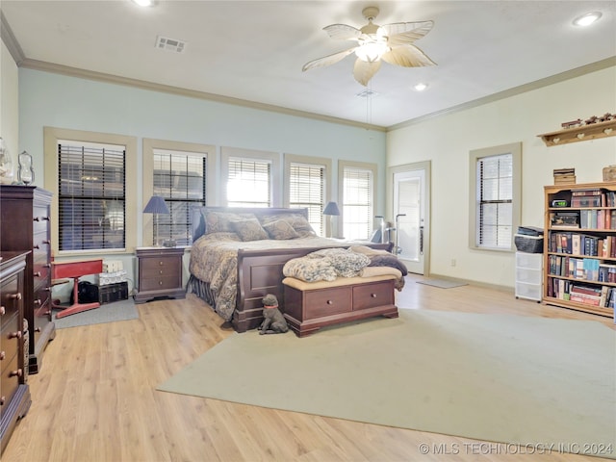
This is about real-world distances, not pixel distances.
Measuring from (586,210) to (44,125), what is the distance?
6565mm

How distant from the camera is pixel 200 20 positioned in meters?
3.27

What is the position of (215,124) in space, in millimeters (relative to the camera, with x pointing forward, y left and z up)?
(5320, 1430, 1638)

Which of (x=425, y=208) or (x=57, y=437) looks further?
(x=425, y=208)

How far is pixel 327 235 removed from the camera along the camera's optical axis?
21.2ft

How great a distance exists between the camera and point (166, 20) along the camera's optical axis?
3270 mm

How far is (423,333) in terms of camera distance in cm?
328

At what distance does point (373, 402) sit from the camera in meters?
2.07

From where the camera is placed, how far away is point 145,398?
2111 millimetres

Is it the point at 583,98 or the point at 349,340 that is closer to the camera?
the point at 349,340

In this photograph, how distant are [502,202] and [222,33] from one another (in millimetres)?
4503

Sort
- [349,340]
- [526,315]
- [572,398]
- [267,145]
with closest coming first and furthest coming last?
[572,398] < [349,340] < [526,315] < [267,145]

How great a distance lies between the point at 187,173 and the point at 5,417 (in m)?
4.00

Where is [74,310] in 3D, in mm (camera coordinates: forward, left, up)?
(3896, 2632, -895)

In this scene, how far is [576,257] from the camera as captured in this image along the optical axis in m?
4.18

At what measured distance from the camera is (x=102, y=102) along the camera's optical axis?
4523mm

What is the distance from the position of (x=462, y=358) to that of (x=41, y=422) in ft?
9.12

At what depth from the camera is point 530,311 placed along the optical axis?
4090 millimetres

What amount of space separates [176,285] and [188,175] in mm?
1690

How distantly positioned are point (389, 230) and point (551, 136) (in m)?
3.18

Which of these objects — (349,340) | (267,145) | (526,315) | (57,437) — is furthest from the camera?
(267,145)

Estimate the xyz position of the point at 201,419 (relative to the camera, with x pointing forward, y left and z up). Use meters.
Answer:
(1.92, 0.59, -1.05)

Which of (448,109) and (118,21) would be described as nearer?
(118,21)
